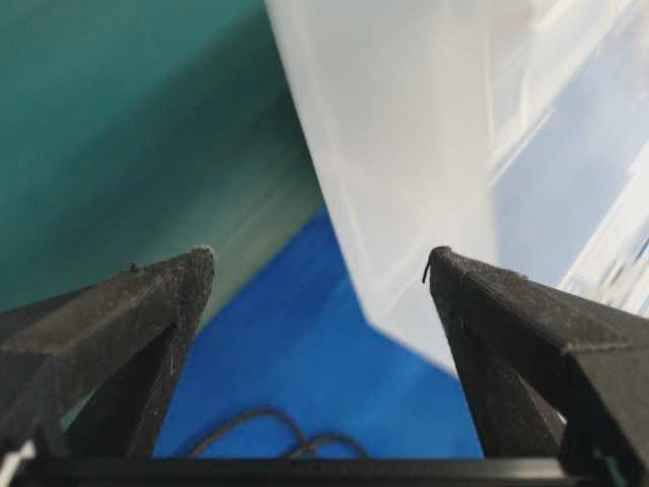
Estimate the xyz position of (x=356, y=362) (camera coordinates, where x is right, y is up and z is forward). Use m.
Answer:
(0.023, -0.064, 0.336)

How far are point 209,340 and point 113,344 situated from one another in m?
0.250

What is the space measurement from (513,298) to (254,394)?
23.4 centimetres

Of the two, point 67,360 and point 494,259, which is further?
point 494,259

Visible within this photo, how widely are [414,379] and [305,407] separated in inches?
2.24

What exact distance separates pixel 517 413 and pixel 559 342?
1.43 inches

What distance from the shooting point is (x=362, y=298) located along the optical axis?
1.163 feet

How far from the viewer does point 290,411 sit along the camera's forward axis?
12.80 inches

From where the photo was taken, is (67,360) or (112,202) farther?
(112,202)

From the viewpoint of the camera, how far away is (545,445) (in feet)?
0.396

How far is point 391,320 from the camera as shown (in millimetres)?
346

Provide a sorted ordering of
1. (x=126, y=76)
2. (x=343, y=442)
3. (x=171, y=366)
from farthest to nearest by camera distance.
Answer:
(x=343, y=442), (x=126, y=76), (x=171, y=366)

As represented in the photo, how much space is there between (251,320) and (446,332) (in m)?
0.213

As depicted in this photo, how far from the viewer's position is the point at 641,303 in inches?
11.07

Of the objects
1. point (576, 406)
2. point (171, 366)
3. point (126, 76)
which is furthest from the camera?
point (126, 76)

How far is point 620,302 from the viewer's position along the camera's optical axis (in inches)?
11.21

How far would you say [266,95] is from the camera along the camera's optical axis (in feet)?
0.889

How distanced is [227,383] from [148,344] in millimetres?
205

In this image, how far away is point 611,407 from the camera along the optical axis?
3.42 inches

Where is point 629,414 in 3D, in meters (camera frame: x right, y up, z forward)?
(0.043, -0.024, 0.087)

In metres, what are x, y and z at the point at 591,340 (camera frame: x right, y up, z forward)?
(0.042, -0.015, 0.097)

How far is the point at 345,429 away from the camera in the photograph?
0.318 metres

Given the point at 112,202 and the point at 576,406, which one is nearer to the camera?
the point at 576,406
